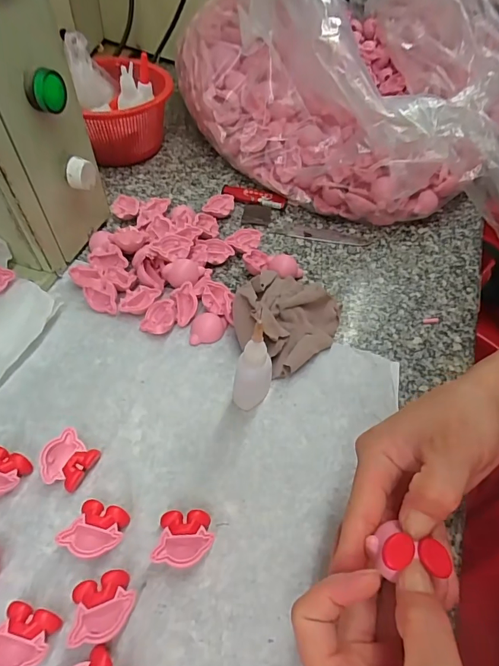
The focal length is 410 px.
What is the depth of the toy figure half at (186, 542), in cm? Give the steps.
Endpoints: (159, 540), (213, 540)
True size: about 3.5 cm
Size in the image = 213 - 159 = 54 px
Distance = focal length * true size / size in the image = 410 * 3.5 / 54 = 26.6 cm
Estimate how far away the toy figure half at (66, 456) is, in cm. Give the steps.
Endpoints: (76, 433), (42, 480)
True size: about 4.1 cm
Size in the image = sqrt((76 - 42)^2 + (480 - 433)^2) = 58 px
Distance = focal length * true size / size in the image = 410 * 4.1 / 58 = 29.0 cm
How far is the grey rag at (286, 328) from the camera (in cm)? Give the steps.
Endpoints: (271, 271), (272, 378)
True size: about 9.4 cm
Size in the image = sqrt((272 - 271)^2 + (378 - 271)^2) = 107 px
Distance = focal length * true size / size in the image = 410 * 9.4 / 107 = 36.0 cm
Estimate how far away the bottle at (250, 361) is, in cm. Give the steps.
Endpoints: (260, 322), (242, 410)
True size: about 6.5 cm
Size in the image = sqrt((260 - 242)^2 + (410 - 322)^2) = 90 px
Distance = focal length * true size / size in the image = 410 * 6.5 / 90 = 29.6 cm
